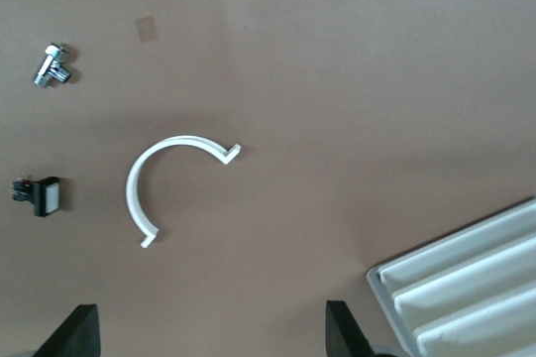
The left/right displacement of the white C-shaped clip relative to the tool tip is 5 in to the left.
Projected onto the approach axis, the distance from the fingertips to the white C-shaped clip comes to 15 in.
